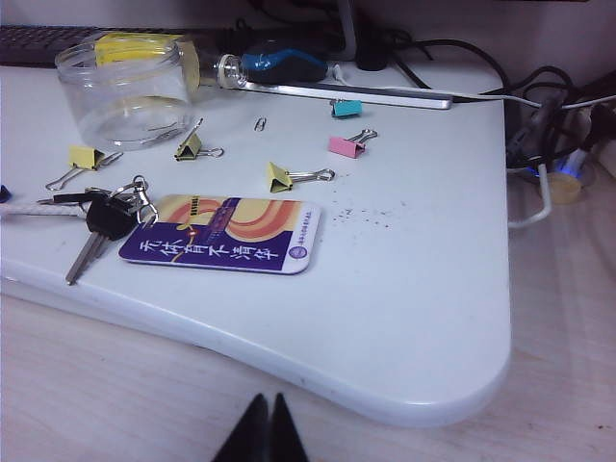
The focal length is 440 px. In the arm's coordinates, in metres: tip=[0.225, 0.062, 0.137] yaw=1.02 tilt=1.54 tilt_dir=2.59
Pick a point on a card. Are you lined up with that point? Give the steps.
Card: pixel (220, 246)
Where the gripper would land if lowered vertically: below the image
Error right in the image ≈ -0.048 m
Error up in the image ≈ 0.145 m
Image right, in the arm's axes = (cos(yaw), sin(yaw)) = (cos(1.02), sin(1.02)) = (0.523, 0.852)
Image up, in the arm's axes = (-sin(yaw), cos(yaw)) = (-0.852, 0.523)
Move = error right · image right + error up · image up = -0.048 · (0.523, 0.852) + 0.145 · (-0.852, 0.523) = (-0.149, 0.035) m
Target = tip + move = (0.225, 0.062) + (-0.149, 0.035) = (0.076, 0.097) m
Length of the move = √((-0.149)² + 0.035²) = 0.153 m
Lined up (within 0.02 m)? 0.153 ≥ 0.02, so no
